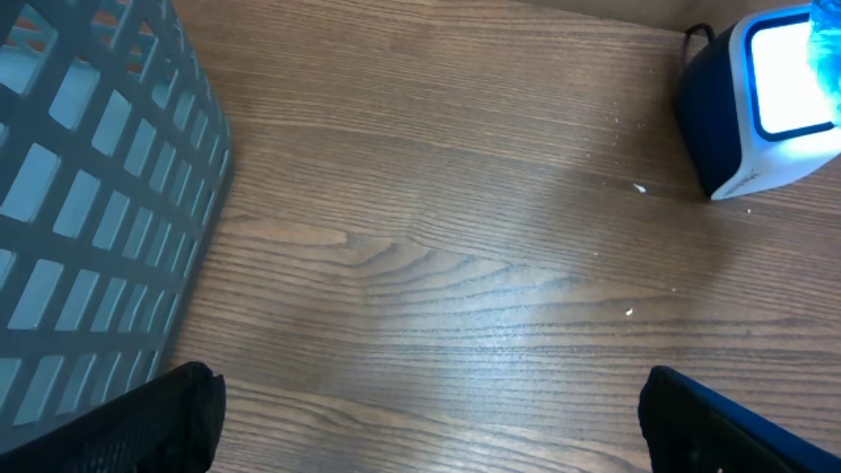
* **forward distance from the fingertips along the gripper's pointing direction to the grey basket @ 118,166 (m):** 0.11
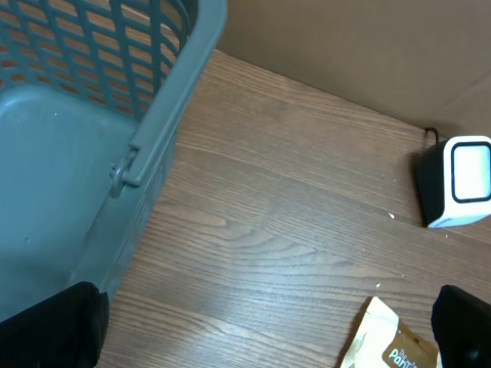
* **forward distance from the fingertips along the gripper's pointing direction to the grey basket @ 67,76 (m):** 0.35
